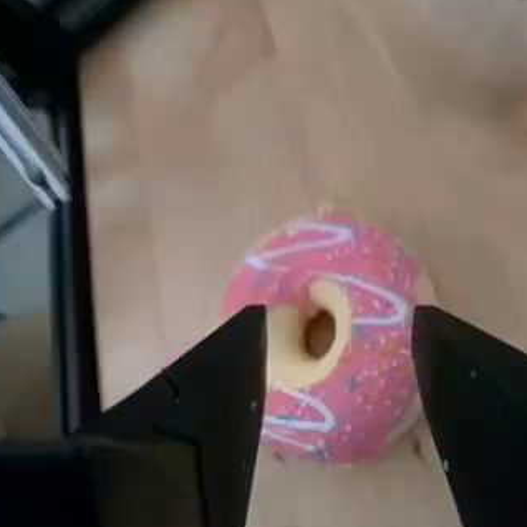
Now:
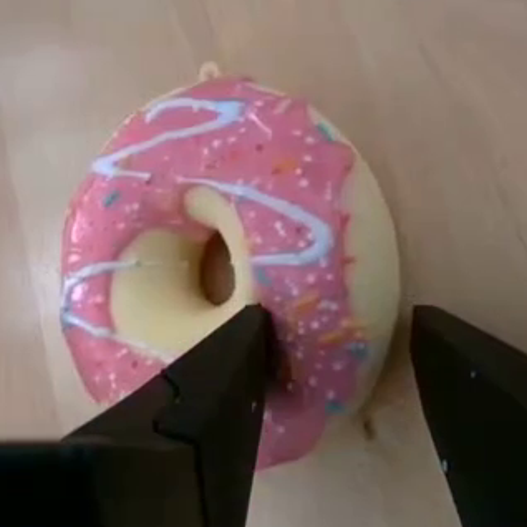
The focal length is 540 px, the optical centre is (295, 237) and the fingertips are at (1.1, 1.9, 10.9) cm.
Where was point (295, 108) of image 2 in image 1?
[386, 234]
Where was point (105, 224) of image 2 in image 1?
[253, 298]
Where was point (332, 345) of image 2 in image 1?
[403, 378]
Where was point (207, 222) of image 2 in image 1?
[321, 302]
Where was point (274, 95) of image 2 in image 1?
[371, 225]
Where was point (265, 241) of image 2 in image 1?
[365, 310]
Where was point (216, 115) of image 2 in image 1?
[335, 234]
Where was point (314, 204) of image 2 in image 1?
[398, 290]
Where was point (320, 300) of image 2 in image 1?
[399, 348]
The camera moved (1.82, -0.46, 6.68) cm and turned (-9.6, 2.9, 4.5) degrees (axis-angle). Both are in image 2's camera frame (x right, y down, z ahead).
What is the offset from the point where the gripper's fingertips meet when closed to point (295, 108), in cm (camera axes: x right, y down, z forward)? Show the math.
In image 1: (386, 234)
Lens distortion: small
Without the rotation = (386, 234) rotated by (9.6, -2.9, -4.5) degrees = (355, 137)
Shift in x = 355 - 295 = 60 px
Pixels from centre = 355 - 295 = 60 px
Depth = (focal length × move right - pixels from centre × move ahead) / shift = (540 × 1.82 - 60 × 6.68) / 60 = (982.8 - 400.8) / 60 = 582 / 60 = 9.7 cm
Right of the camera = (x - centre x) × depth / focal length = (295 - 295) × 9.7 / 540 = 0.0 cm
Down from the camera = (y - centre y) × depth / focal length = (108 - 237) × 9.7 / 540 = -2.3 cm
From the fingertips = (right, down, depth) - fingertips = (0.0, -2.3, 9.7) - (1.1, 1.9, 10.9) = (-1.1, -4.2, -1.2) cm
Would closing now pinch that exact spot? no
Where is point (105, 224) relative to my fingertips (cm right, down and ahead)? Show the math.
In image 1: (253, 298)
Lens distortion: small
Without the rotation = (253, 298) rotated by (9.6, -2.9, -4.5) degrees = (227, 212)
Shift in x = 227 - 105 = 122 px
Pixels from centre = 227 - 295 = -68 px
Depth = (focal length × move right - pixels from centre × move ahead) / shift = (540 × 1.82 - (-68) × 6.68) / 122 = (982.8 - (-454.24)) / 122 = 1437.04 / 122 = 11.8 cm
Right of the camera = (x - centre x) × depth / focal length = (105 - 295) × 11.8 / 540 = -4.2 cm
Down from the camera = (y - centre y) × depth / focal length = (224 - 237) × 11.8 / 540 = -0.3 cm
From the fingertips = (right, down, depth) - fingertips = (-4.2, -0.3, 11.8) - (1.1, 1.9, 10.9) = (-5.3, -2.2, 0.9) cm
Would closing now pinch that exact spot? no
